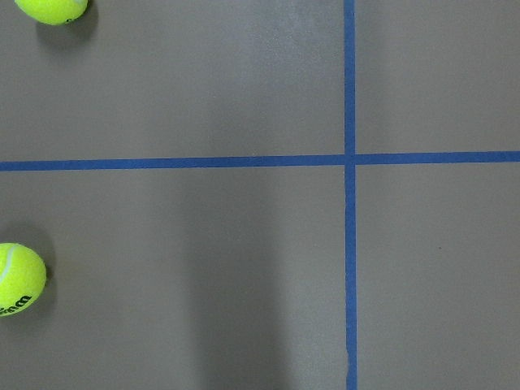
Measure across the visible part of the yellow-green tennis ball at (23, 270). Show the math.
True size ≈ 5.9 cm
Edge pixels: (23, 246), (23, 309)
Apparent size = 309 − 246 = 63 px
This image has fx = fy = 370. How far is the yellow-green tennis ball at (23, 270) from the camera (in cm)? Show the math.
Depth = focal length × true size / apparent size = 370 × 5.9 / 63 = 34.7 cm
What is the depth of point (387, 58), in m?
0.358
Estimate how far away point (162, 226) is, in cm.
38.1
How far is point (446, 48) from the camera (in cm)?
35.3
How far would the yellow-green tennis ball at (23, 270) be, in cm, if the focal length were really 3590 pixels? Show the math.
Depth = focal length × true size / apparent size = 3590 × 5.9 / 63 = 336.2 cm
